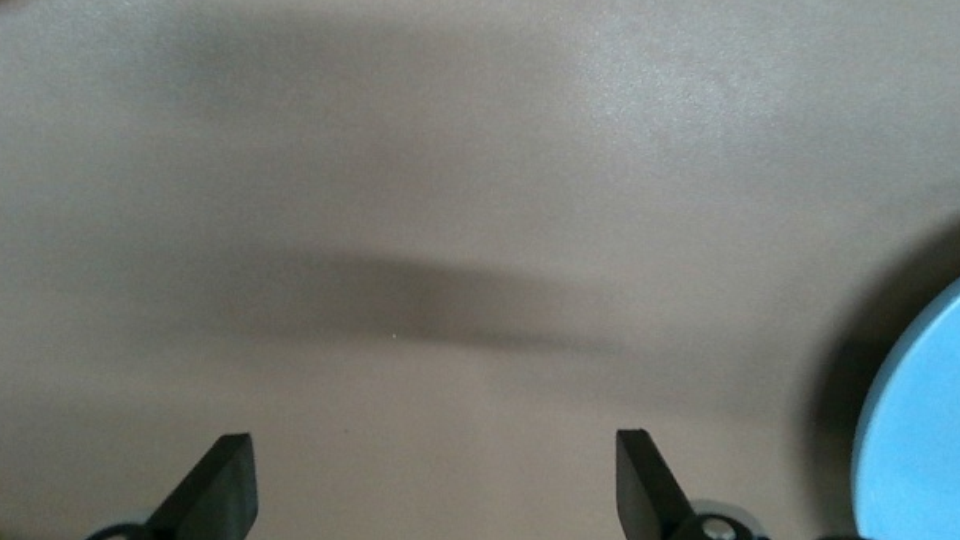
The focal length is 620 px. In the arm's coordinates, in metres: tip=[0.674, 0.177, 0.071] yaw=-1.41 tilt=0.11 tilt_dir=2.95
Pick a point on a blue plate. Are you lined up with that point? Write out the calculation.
Blue plate: pixel (929, 442)
Spot straight below the gripper: (454, 329)
Error right in the image ≈ 0.185 m
Error up in the image ≈ -0.047 m
Image right, in the arm's axes = (cos(yaw), sin(yaw)) = (cos(-1.41), sin(-1.41)) = (0.160, -0.987)
Image up, in the arm's axes = (-sin(yaw), cos(yaw)) = (0.987, 0.160)
Move = error right · image right + error up · image up = 0.185 · (0.160, -0.987) + (-0.047) · (0.987, 0.160) = (-0.017, -0.190) m
Goal = tip + move = (0.674, 0.177) + (-0.017, -0.190) = (0.657, -0.013) m
Length of the move = √((-0.017)² + (-0.190)²) = 0.191 m
Lined up (within 0.02 m)? 0.191 ≥ 0.02, so no
